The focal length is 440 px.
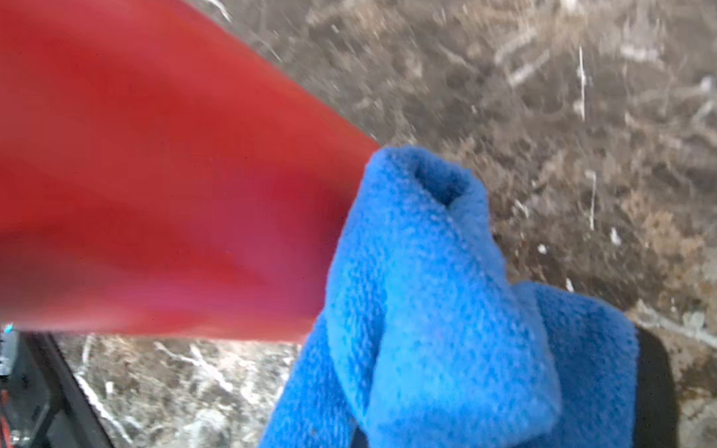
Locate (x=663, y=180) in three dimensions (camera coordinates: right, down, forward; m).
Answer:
(0.124, -0.017, 0.168)

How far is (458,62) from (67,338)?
14.54 inches

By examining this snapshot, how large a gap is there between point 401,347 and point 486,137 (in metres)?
0.165

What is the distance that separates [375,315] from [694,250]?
0.477ft

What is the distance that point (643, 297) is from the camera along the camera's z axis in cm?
16.4

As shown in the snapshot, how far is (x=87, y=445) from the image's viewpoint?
33.9 centimetres

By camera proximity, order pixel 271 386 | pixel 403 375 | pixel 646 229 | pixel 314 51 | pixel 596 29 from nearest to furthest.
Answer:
pixel 403 375 → pixel 646 229 → pixel 596 29 → pixel 271 386 → pixel 314 51

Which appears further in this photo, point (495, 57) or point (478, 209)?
point (495, 57)

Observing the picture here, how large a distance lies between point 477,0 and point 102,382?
1.159 ft

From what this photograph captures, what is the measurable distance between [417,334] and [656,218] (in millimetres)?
145

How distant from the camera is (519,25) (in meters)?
0.220

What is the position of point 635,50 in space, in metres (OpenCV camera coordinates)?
(0.125, -0.073, 0.184)

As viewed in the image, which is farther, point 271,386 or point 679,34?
point 271,386

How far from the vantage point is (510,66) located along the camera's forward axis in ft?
0.716

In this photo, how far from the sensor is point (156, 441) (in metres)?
0.301

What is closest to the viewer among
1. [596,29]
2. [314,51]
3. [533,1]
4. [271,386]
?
[596,29]

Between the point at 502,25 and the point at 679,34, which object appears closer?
the point at 679,34

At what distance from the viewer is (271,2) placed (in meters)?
0.349

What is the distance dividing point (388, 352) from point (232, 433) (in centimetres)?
22.3

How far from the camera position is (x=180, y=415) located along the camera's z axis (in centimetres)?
29.4

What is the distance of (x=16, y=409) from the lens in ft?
1.251

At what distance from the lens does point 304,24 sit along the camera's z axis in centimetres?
32.0

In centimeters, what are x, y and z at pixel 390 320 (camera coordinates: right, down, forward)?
(0.6, 1.5, 7.8)
